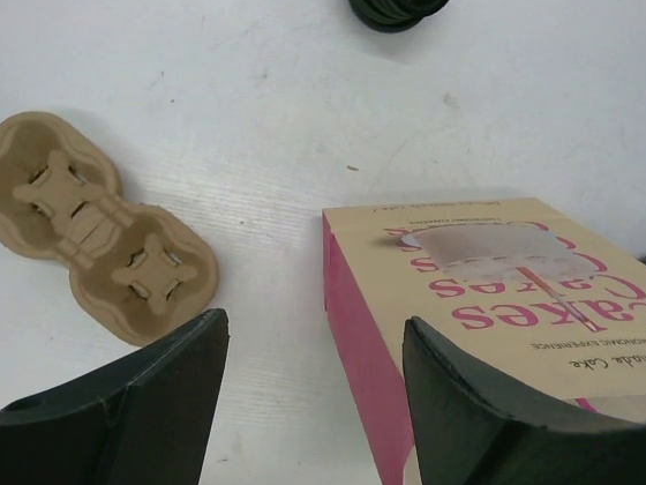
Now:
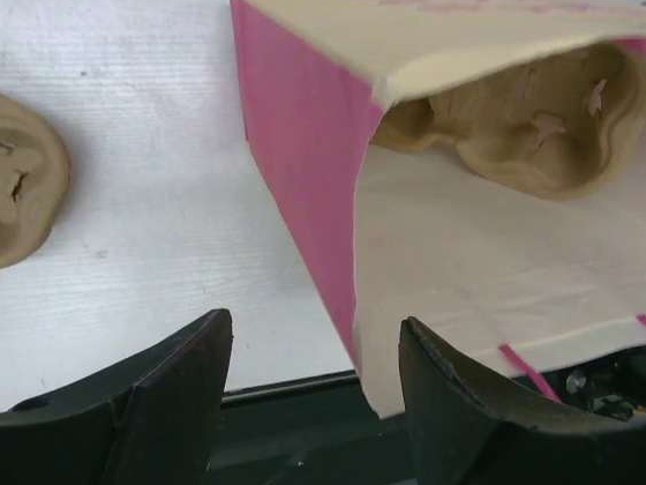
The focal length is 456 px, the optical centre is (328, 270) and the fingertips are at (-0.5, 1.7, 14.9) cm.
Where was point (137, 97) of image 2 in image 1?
[272, 245]
